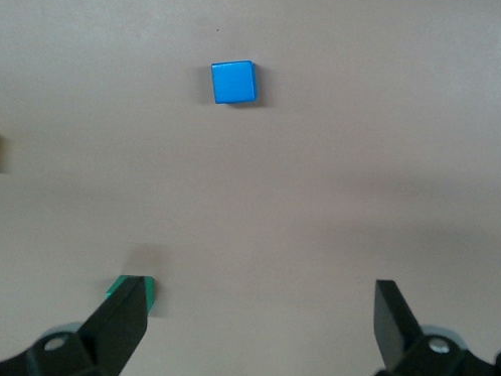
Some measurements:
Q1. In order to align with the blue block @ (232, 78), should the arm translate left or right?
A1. left

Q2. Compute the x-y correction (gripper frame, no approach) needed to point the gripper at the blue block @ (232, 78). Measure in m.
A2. left: 0.06 meters and up: 0.11 meters

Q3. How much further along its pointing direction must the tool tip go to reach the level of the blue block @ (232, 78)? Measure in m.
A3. 0.33 meters

